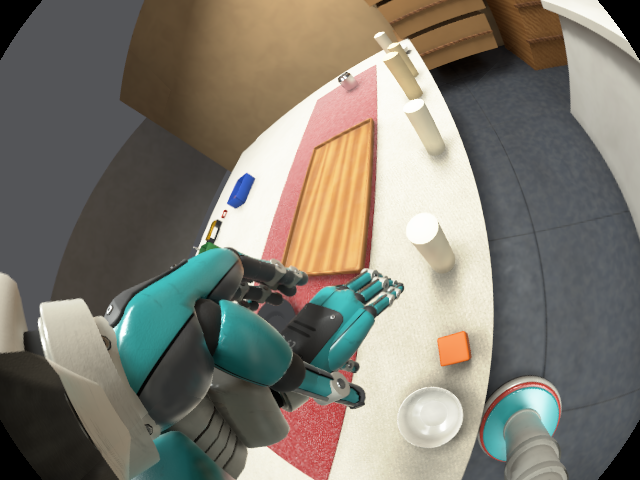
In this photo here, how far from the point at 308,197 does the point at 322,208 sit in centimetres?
12.1

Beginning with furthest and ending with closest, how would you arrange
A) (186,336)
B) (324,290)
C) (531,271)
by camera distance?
(531,271)
(324,290)
(186,336)

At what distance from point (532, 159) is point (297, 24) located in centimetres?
270.2

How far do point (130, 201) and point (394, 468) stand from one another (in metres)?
7.08

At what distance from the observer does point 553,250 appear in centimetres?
65.4

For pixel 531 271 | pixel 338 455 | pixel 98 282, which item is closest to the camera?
pixel 338 455

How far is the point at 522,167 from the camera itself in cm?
89.9

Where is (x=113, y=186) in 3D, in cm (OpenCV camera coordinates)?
(-575.0, -149.0, 411.8)

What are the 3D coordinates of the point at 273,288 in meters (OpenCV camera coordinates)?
(-0.029, 0.030, 0.132)

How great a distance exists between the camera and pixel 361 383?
1.296ft

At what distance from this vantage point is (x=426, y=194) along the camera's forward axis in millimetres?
492

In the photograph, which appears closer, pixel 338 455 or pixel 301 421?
pixel 338 455

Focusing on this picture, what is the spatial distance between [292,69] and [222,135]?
1969 millimetres

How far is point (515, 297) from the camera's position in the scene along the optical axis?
0.74 metres

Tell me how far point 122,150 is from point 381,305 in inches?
302.71

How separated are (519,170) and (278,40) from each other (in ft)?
9.39

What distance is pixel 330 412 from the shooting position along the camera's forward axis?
0.40 metres

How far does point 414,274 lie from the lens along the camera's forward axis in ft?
1.42

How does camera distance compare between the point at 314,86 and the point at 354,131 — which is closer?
the point at 354,131

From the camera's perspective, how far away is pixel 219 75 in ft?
7.90

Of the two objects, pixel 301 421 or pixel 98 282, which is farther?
pixel 98 282

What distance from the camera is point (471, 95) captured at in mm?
1351

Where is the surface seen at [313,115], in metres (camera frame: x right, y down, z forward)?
(-0.042, -0.809, 1.281)
